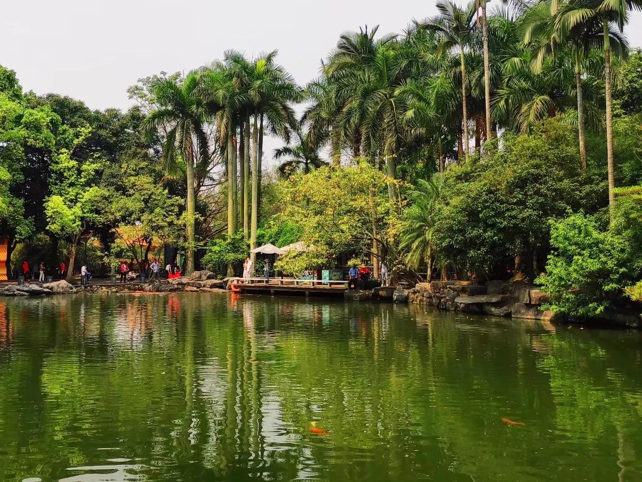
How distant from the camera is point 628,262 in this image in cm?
2143

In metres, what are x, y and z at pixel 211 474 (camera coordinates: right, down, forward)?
(-1.15, 2.43, 7.76)

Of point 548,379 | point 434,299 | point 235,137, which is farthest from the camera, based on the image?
point 235,137

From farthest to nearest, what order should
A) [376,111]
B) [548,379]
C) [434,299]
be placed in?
[376,111] > [434,299] > [548,379]

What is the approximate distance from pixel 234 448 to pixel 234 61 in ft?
127

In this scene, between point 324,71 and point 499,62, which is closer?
point 499,62

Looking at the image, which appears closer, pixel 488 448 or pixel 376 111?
pixel 488 448

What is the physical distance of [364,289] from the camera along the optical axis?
3633cm

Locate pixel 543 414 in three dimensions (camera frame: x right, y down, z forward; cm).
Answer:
(310, 243, 1099)

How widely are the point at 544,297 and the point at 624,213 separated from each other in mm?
5662

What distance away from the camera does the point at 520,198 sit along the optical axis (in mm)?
25896

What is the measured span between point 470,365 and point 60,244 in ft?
124

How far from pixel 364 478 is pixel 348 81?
3423 centimetres

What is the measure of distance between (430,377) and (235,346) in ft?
18.2

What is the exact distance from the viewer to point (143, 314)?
86.6 feet

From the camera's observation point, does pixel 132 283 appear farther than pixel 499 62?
Yes

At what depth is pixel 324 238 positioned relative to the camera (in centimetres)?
3562

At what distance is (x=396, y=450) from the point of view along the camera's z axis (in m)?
8.83

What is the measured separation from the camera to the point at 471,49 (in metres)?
36.1

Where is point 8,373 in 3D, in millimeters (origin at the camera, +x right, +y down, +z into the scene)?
(-5738, 2457, 13191)

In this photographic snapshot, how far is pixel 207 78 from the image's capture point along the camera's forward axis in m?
44.4

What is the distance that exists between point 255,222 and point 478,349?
27023 mm

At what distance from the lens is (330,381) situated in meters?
13.2
